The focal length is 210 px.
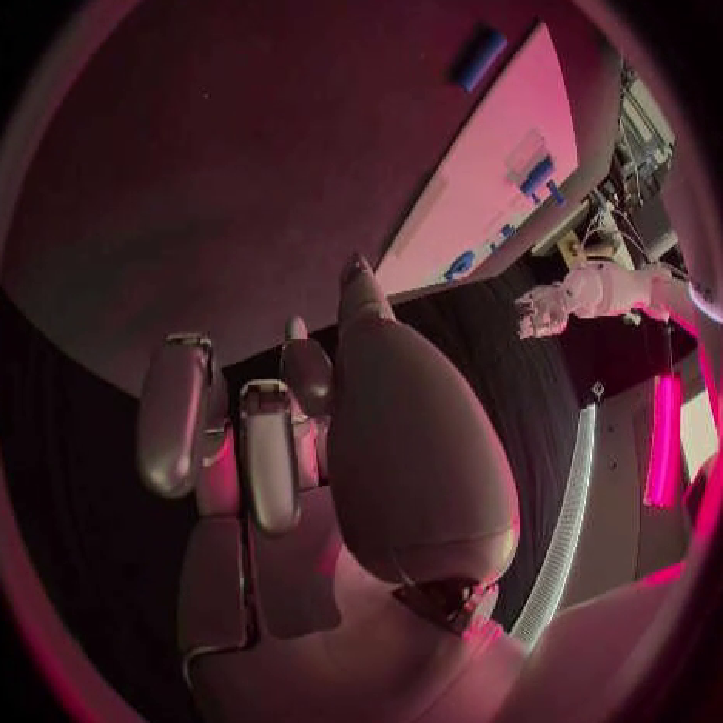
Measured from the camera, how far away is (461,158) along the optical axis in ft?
0.531

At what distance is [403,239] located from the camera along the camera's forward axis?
0.254m

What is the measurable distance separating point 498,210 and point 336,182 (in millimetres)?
301

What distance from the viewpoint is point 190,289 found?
15.0 cm

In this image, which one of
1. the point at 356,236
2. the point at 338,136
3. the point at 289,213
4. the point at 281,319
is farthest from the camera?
the point at 281,319

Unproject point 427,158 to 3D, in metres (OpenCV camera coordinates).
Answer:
(0.065, -0.155, 0.156)

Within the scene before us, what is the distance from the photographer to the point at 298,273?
0.220 meters

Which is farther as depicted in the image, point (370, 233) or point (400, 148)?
point (370, 233)

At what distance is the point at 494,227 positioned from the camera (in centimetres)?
32.2

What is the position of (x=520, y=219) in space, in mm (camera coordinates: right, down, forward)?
(352, -248, 338)

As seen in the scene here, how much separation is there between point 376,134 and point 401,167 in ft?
0.143

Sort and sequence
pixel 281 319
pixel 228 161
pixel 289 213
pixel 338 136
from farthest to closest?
pixel 281 319 → pixel 289 213 → pixel 338 136 → pixel 228 161

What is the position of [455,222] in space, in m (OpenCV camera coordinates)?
(0.142, -0.166, 0.267)

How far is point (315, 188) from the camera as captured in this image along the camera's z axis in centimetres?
14.3

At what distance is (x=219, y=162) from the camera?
8.7 centimetres

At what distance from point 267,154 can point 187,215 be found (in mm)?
66

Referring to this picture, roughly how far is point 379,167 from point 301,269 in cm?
12.0

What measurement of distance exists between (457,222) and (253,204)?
0.278 meters

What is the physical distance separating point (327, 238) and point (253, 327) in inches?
5.74

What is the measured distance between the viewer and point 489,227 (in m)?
0.317

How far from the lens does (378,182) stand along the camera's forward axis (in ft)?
0.538

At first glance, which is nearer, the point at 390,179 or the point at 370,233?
the point at 390,179

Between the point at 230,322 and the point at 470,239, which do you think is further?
the point at 470,239
